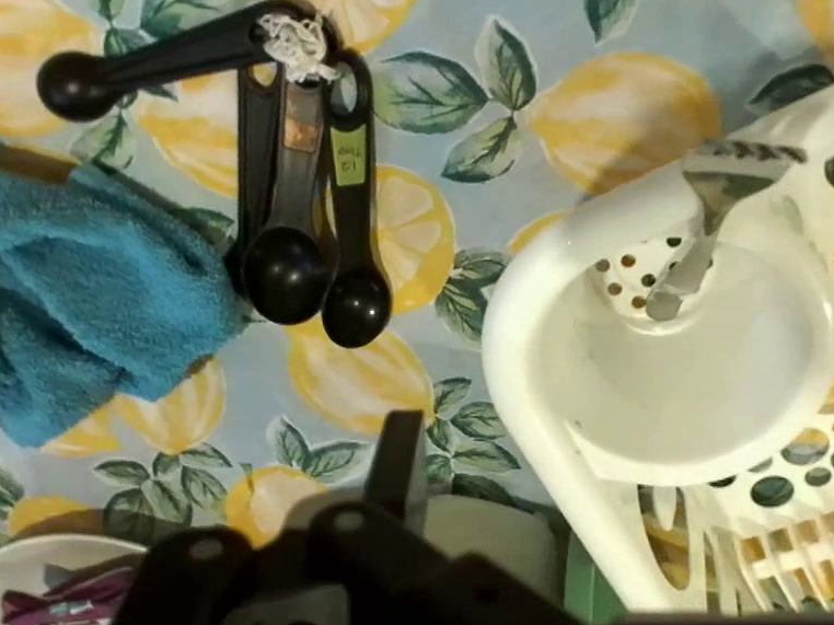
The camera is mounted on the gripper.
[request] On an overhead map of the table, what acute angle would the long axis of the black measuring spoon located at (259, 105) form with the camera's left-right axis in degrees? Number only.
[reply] 83
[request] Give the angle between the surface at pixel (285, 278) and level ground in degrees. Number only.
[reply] 8
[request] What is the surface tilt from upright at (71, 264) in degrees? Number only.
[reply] 43
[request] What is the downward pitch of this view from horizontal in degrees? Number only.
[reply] 62
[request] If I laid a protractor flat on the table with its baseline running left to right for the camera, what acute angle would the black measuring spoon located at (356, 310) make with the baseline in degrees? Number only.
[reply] 89
